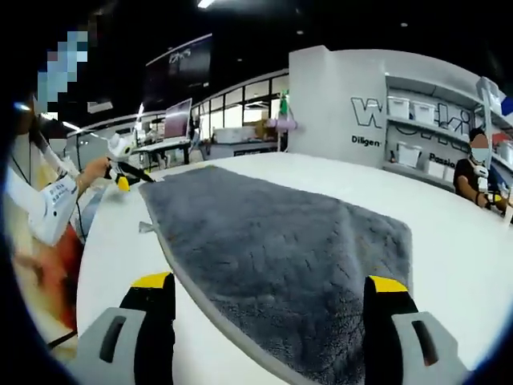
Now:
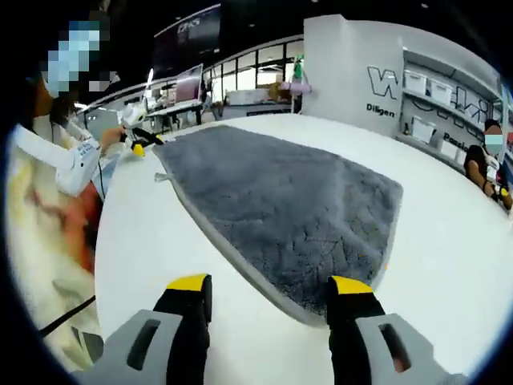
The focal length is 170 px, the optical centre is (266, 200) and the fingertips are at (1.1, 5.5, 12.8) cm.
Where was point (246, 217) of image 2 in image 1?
[253, 293]
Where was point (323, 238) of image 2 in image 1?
[348, 313]
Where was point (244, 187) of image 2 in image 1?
[243, 248]
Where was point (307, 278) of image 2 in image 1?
[337, 361]
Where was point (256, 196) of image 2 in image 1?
[259, 260]
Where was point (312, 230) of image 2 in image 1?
[335, 305]
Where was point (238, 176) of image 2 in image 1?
[234, 232]
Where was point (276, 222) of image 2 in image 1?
[290, 296]
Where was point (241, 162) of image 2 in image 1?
[235, 213]
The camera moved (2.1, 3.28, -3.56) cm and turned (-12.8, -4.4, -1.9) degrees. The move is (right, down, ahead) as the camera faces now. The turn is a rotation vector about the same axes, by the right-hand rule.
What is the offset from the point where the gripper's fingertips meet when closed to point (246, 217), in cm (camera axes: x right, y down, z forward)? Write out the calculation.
In image 1: (253, 293)
Lens distortion: too large to triangulate
Depth ≈ 19.1 cm
Right of the camera = (x - centre x) * depth / focal length = (246 - 266) * 19.1 / 170 = -2.2 cm
Down from the camera = (y - centre y) * depth / focal length = (217 - 200) * 19.1 / 170 = 1.9 cm
From the fingertips = (right, down, depth) - fingertips = (-2.2, 1.9, 19.1) - (1.1, 5.5, 12.8) = (-3.3, -3.6, 6.3) cm
Between the fingers? no
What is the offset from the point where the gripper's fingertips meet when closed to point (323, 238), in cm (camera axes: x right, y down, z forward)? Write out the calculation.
In image 1: (348, 313)
Lens distortion: too large to triangulate
Depth ≈ 15.9 cm
Right of the camera ≈ 5.7 cm
Down from the camera ≈ 3.7 cm
From the fingertips = (right, down, depth) - fingertips = (5.7, 3.7, 15.9) - (1.1, 5.5, 12.8) = (4.6, -1.8, 3.1) cm
Between the fingers? no
